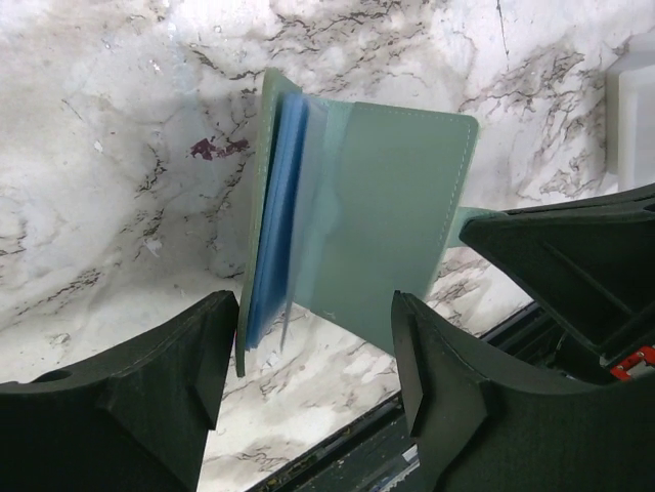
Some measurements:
In the comparison between the spot at (427, 224) and the spot at (156, 379), the closer to the camera is the spot at (156, 379).
In the comparison between the spot at (489, 79) and the spot at (597, 199), the closer to the camera is the spot at (597, 199).
In the comparison between the spot at (518, 297) and the spot at (211, 34), the closer to the camera is the spot at (211, 34).
Relative to the camera, the spot at (481, 285) sits at a depth of 32.3 centimeters.
